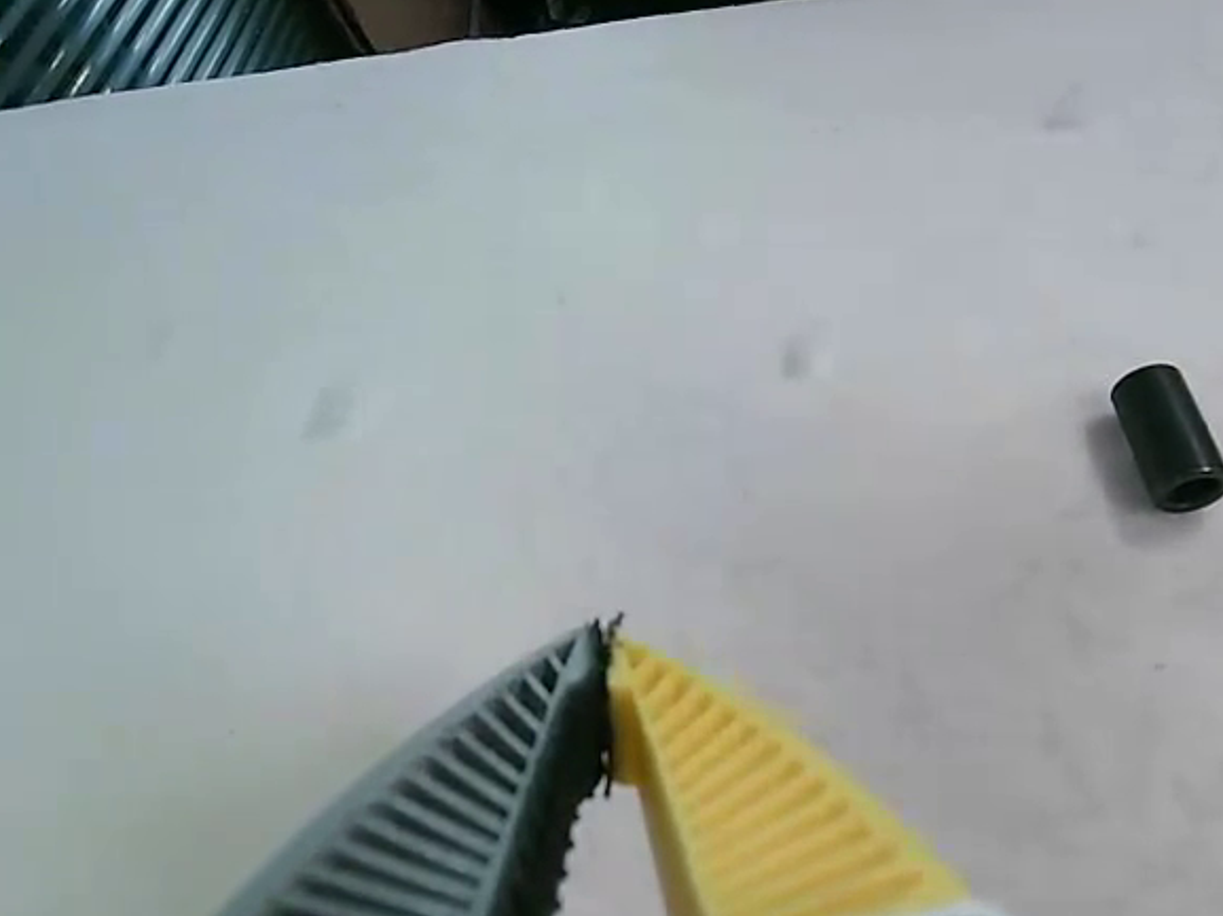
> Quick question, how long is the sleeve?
3.7 centimetres.
